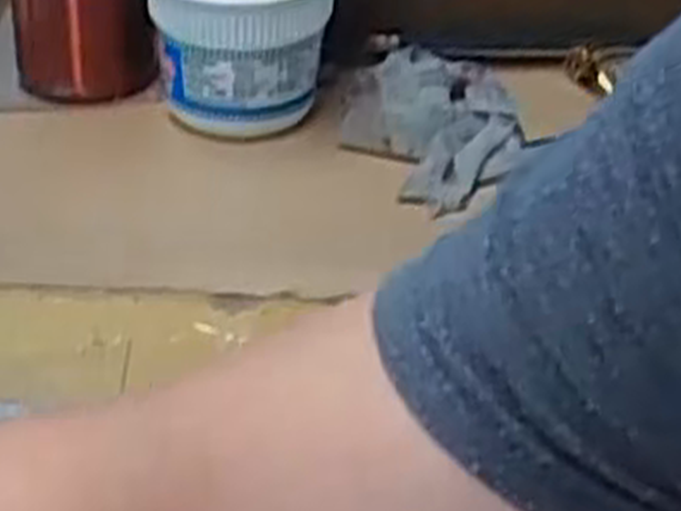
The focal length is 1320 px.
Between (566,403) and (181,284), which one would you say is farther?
(181,284)

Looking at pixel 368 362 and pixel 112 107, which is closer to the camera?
pixel 368 362

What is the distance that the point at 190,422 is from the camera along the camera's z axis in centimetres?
26.6

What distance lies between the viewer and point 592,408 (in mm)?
219

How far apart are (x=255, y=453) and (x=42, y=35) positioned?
0.487m

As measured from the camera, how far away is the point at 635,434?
8.59 inches

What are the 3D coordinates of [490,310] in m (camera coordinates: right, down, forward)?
(0.026, 0.009, 0.232)

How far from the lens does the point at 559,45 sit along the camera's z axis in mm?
726

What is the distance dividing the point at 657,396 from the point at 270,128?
44.0cm

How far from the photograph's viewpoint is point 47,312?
50.1cm

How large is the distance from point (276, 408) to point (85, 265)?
290 millimetres

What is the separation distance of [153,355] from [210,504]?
0.785ft

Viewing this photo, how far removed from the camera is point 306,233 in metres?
0.578

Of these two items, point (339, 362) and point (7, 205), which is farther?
point (7, 205)

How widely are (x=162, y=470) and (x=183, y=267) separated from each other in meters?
0.288

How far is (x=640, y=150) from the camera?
22.2 centimetres

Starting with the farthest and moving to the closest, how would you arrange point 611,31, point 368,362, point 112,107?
point 611,31, point 112,107, point 368,362

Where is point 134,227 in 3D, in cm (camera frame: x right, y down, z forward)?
(-8.8, -1.2, 56.2)

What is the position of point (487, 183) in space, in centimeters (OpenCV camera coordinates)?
(6.7, -3.3, 61.3)

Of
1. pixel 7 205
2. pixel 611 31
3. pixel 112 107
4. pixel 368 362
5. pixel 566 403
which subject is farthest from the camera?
pixel 611 31

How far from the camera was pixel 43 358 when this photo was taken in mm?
477

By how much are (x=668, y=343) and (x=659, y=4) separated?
1.870 feet

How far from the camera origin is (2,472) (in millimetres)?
264
